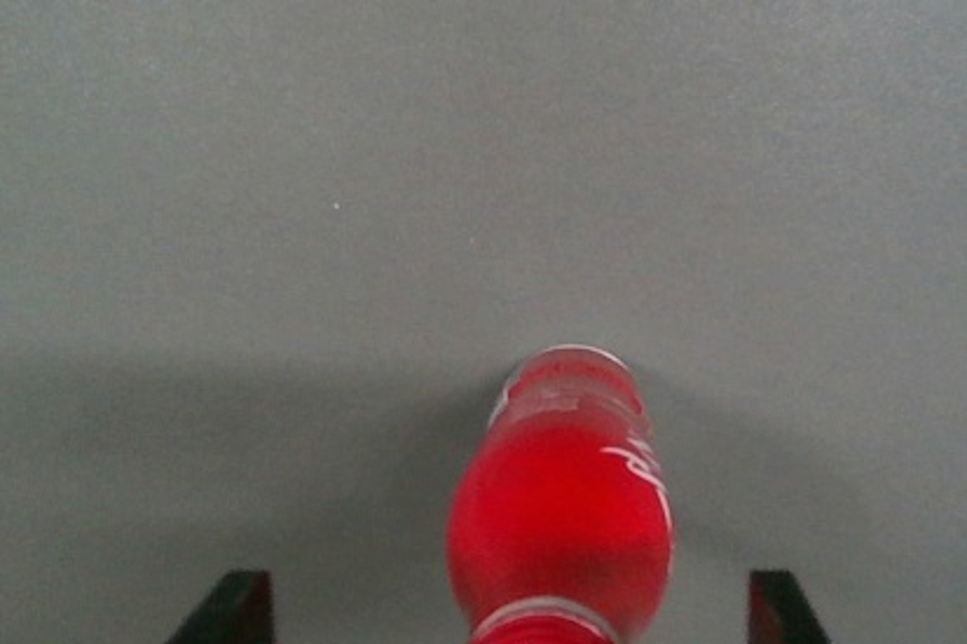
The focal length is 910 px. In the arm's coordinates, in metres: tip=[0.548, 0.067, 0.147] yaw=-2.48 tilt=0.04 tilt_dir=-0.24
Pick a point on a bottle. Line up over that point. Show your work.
Bottle: pixel (558, 535)
Going straight down, the gripper lands at: (499, 594)
Error right in the image: about 0.010 m
Error up in the image: about 0.003 m
Image right, in the arm's axes = (cos(yaw), sin(yaw)) = (cos(-2.48), sin(-2.48)) = (-0.789, -0.614)
Image up, in the arm's axes = (-sin(yaw), cos(yaw)) = (0.614, -0.789)
Move = error right * image right + error up * image up = 0.010 * (-0.789, -0.614) + 0.003 * (0.614, -0.789) = (-0.006, -0.009) m
New position = tip + move = (0.548, 0.067) + (-0.006, -0.009) = (0.542, 0.058) m
Distance to move = sqrt((-0.006)^2 + (-0.009)^2) = 0.011 m
Lined up already (within 0.02 m)? 0.011 < 0.02, so yes
